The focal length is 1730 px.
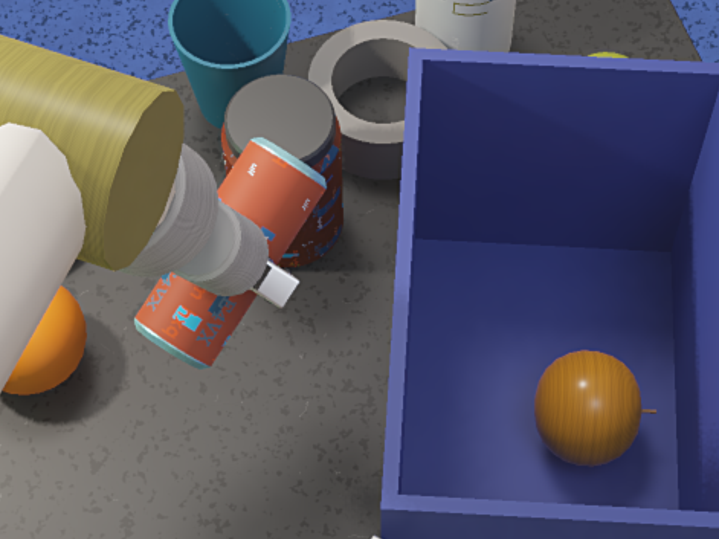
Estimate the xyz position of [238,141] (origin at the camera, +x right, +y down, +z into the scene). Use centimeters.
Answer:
(-7.8, -8.3, 112.7)

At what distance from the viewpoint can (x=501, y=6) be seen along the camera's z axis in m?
1.248

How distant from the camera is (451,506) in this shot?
2.993 feet

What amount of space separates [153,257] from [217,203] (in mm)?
51

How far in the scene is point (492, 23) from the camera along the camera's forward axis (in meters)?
1.259

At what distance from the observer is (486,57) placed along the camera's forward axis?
105.4 centimetres

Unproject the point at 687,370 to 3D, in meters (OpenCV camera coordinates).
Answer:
(0.215, 0.066, 1.132)

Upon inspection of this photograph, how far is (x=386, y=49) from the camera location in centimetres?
128.6

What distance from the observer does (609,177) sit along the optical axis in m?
1.156

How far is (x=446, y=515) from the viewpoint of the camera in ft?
2.999

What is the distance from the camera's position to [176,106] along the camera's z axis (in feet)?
2.596

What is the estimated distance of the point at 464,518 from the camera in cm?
91.6

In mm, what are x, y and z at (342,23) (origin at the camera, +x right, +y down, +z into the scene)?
(-21, -313, 2200)
